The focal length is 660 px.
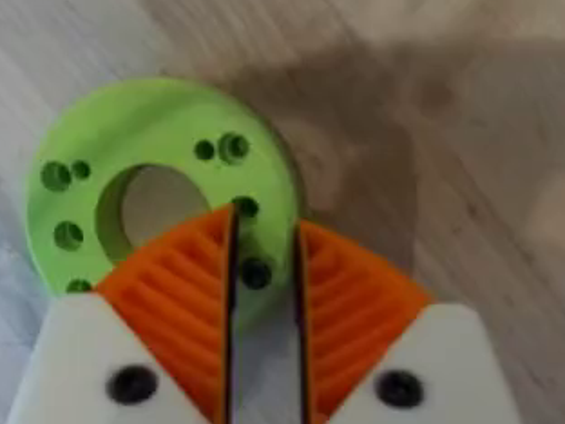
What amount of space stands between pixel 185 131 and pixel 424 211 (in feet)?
0.259

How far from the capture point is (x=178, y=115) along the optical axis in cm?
19.0

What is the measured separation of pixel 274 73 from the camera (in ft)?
0.687

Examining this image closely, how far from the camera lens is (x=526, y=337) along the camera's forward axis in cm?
21.4

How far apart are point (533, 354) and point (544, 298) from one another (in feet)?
0.062

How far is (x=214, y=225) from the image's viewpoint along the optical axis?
180mm

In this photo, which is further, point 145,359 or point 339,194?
point 339,194

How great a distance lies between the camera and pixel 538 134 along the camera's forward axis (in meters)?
0.203

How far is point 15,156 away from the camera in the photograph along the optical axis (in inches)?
8.85

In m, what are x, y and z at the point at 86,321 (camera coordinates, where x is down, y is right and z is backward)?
(0.026, -0.046, -0.154)

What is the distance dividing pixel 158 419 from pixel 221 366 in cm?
2.2

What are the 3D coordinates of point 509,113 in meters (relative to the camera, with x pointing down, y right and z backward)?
(-0.030, 0.068, -0.203)

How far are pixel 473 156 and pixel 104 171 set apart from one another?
0.112 metres

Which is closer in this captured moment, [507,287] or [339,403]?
[339,403]

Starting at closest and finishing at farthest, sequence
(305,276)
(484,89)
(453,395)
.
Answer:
1. (453,395)
2. (305,276)
3. (484,89)

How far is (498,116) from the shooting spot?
20.4cm

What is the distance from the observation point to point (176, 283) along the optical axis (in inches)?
6.56

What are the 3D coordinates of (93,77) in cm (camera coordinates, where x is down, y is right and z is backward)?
(-4.4, -6.2, -21.7)

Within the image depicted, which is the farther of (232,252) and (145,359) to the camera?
(232,252)

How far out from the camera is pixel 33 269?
0.231 m

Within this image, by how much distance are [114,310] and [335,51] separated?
0.341 ft

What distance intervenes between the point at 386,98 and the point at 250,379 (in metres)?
0.105

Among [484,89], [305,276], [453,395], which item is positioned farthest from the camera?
[484,89]
